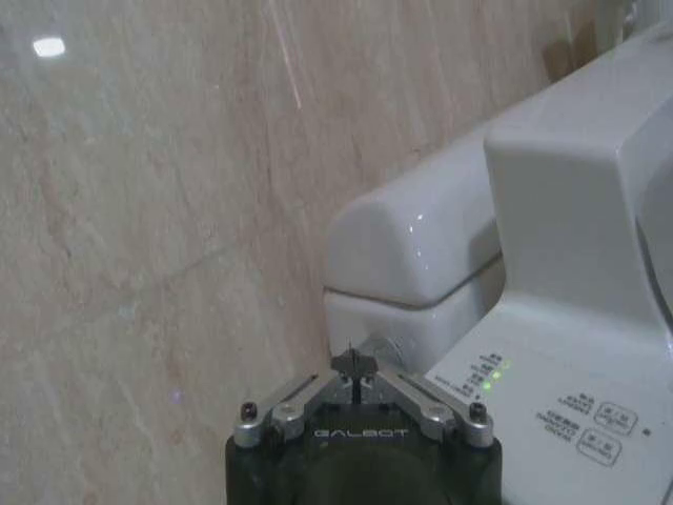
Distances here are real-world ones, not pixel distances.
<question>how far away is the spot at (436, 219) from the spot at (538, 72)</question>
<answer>Approximately 47.2 centimeters.</answer>
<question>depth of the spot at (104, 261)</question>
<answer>Approximately 27.7 centimeters.</answer>
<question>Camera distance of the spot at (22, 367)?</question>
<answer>Approximately 25.0 centimeters.</answer>
